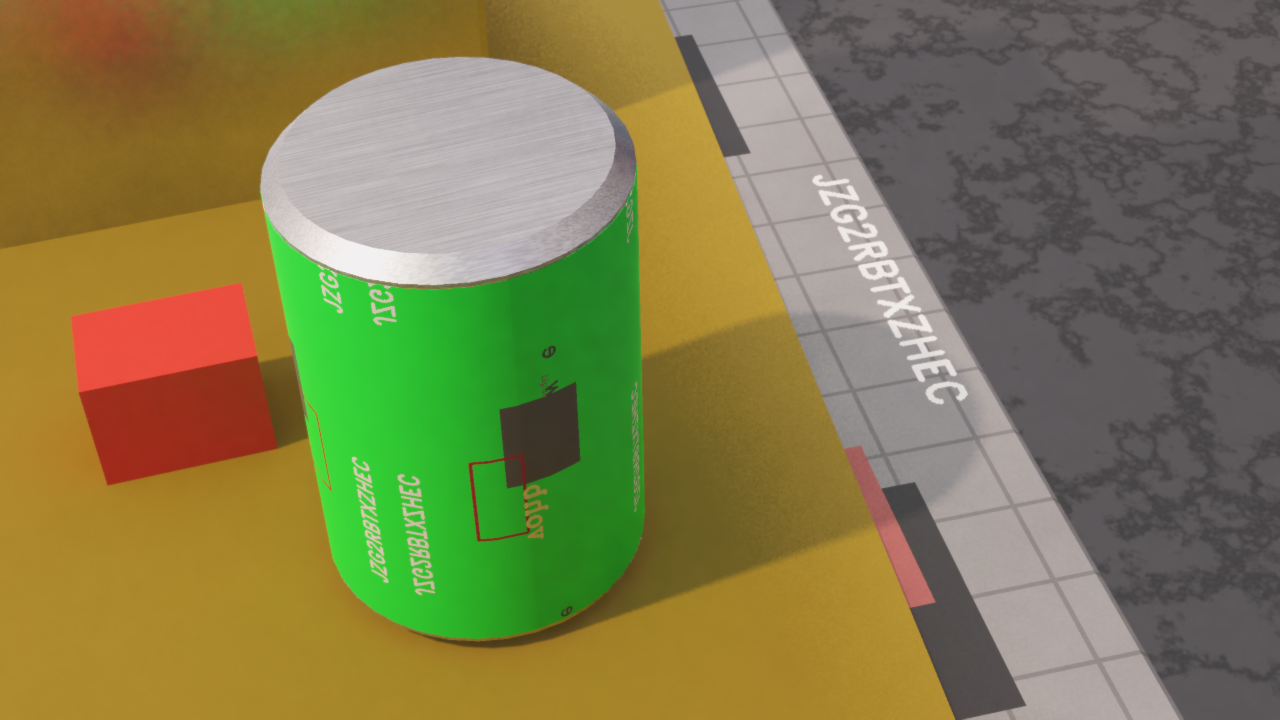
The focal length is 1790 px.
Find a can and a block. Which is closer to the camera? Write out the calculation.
Can: at (466, 339), depth ≈ 33.6 cm
Block: at (171, 383), depth ≈ 42.3 cm
Compare the depths: 33.6 < 42.3
Answer: can
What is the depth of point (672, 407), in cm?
45.5
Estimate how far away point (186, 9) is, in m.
0.477
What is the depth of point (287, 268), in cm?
34.4
